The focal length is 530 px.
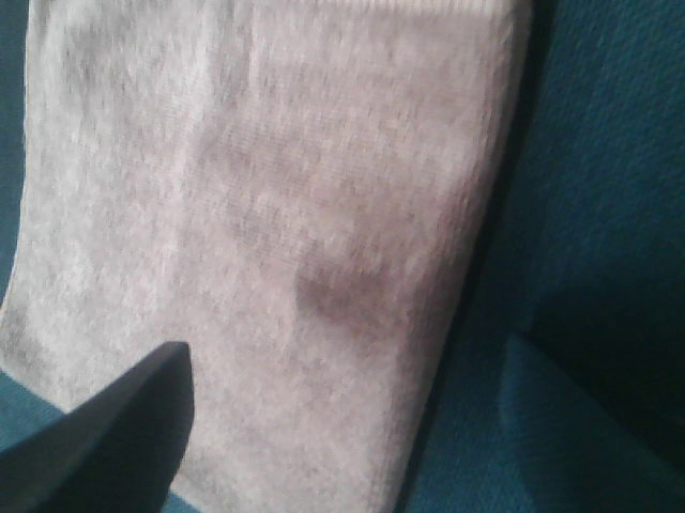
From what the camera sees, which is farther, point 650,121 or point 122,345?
point 122,345

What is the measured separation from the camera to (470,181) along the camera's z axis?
12.0cm

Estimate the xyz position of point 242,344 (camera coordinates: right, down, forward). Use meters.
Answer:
(-0.030, 0.031, 0.158)

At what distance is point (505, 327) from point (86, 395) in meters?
0.15

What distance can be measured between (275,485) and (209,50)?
12.6 centimetres

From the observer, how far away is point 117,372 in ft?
0.61

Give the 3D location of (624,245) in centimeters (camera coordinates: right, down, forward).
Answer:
(5.9, 0.2, 11.4)

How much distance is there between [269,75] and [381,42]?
3.3cm

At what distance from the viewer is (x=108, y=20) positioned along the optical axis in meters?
0.17

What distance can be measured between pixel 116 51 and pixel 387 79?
9.4cm

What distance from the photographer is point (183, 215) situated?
0.16m

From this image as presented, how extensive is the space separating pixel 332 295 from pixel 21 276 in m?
0.14

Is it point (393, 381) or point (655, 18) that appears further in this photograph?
point (393, 381)

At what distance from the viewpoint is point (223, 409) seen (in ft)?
0.54

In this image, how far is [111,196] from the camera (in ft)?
0.58

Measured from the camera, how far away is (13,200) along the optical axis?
0.21 m

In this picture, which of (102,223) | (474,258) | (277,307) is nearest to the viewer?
(474,258)

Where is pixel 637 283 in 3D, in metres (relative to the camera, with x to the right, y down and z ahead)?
(0.062, 0.010, 0.114)

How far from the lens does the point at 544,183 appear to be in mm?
120

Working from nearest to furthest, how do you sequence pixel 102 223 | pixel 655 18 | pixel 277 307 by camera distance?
pixel 655 18, pixel 277 307, pixel 102 223

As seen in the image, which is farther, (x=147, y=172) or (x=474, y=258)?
(x=147, y=172)

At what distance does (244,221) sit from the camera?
15.3 cm

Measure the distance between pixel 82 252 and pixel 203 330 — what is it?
5.8 cm
